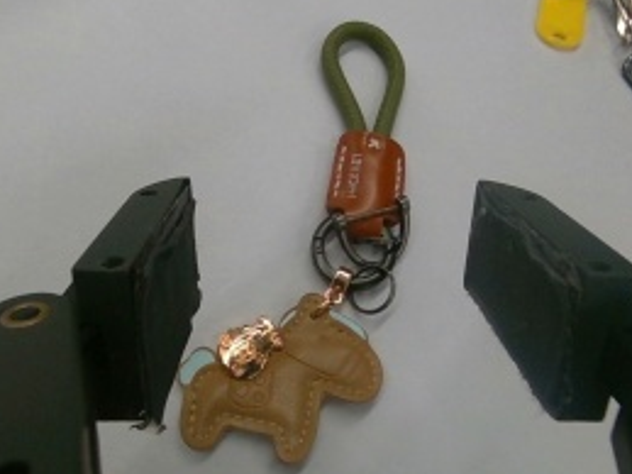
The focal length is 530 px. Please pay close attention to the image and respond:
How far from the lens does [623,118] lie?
0.231m

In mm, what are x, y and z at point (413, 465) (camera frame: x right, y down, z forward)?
(27, 64, 151)

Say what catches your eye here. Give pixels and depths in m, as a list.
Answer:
- leather keychain (320, 311): 0.162 m
- horse charm (291, 384): 0.150 m

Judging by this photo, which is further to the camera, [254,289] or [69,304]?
[254,289]

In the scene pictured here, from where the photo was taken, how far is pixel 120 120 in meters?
0.190

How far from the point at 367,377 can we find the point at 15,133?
5.70 inches

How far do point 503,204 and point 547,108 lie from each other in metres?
0.149

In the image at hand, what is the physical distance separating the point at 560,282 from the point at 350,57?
0.544 feet

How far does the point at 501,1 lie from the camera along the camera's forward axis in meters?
0.257

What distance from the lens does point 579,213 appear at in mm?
203

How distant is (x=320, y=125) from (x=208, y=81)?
4.7cm

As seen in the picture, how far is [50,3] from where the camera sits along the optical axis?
0.696 feet

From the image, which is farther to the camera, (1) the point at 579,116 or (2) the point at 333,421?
(1) the point at 579,116

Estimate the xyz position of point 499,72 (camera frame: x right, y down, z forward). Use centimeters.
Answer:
(8.0, -7.2, 23.3)

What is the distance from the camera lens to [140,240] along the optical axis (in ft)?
0.267

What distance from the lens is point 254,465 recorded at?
0.144 metres

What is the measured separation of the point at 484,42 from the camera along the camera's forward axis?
0.240m

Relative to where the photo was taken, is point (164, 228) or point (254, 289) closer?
point (164, 228)
